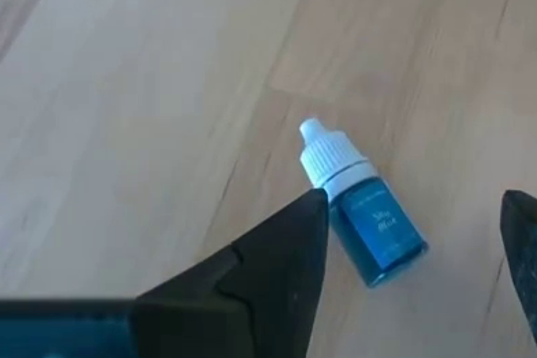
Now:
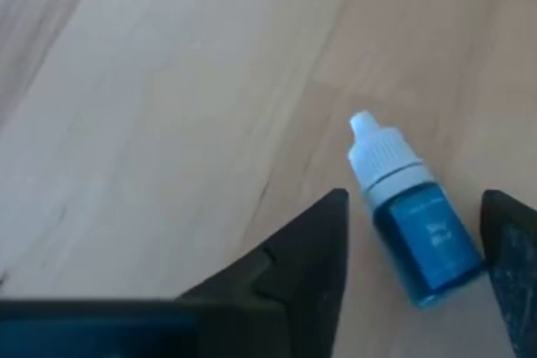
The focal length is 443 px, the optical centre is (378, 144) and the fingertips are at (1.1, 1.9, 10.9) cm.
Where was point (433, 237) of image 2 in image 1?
[380, 223]
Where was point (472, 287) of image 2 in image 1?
[417, 264]
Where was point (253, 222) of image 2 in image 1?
[214, 221]
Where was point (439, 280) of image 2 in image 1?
[387, 261]
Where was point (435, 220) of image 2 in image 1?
[380, 209]
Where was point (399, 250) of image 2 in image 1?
[351, 238]
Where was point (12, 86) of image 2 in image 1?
out of view
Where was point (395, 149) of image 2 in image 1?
[342, 150]
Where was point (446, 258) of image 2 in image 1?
[391, 241]
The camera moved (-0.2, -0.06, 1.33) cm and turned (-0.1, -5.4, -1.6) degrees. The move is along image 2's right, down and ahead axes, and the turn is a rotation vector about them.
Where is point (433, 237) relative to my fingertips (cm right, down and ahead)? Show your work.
Match in image 1: (380, 223)
Lens distortion: small
Without the rotation = (380, 223) rotated by (0.1, 5.4, 1.6) degrees = (420, 223)
Shift in y = 223 − 237 = -14 px
Pixels from centre = 223 − 144 = 79 px
Depth = (focal length × move down − pixels from centre × move ahead) ÷ shift = (443 × (-0.06) − 79 × 1.33) ÷ (-14) = (-26.58 − 105.07) ÷ (-14) = -131.65 ÷ (-14) = 9.4 cm
Right of the camera = (x − centre x) × depth ÷ focal length = (433 − 378) × 9.4 ÷ 443 = 1.2 cm
Down from the camera = (y − centre y) × depth ÷ focal length = (237 − 144) × 9.4 ÷ 443 = 2.0 cm
From the fingertips = (right, down, depth) − fingertips = (1.2, 2.0, 9.4) − (1.1, 1.9, 10.9) = (0.1, 0.1, -1.5) cm
Between the fingers? yes
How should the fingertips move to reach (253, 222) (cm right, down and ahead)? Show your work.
Match in image 1: (214, 221)
Lens distortion: small
Without the rotation = (214, 221) rotated by (0.1, 5.4, 1.6) degrees = (258, 214)
Shift in y = 214 − 222 = -8 px, too small to triangulate
Estimated depth ≈ 12.1 cm
Right of the camera = (x − centre x) × depth ÷ focal length = (253 − 378) × 12.1 ÷ 443 = -3.4 cm
Down from the camera = (y − centre y) × depth ÷ focal length = (222 − 144) × 12.1 ÷ 443 = 2.1 cm
From the fingertips = (right, down, depth) − fingertips = (-3.4, 2.1, 12.1) − (1.1, 1.9, 10.9) = (-4.5, 0.2, 1.2) cm
Between the fingers? maybe
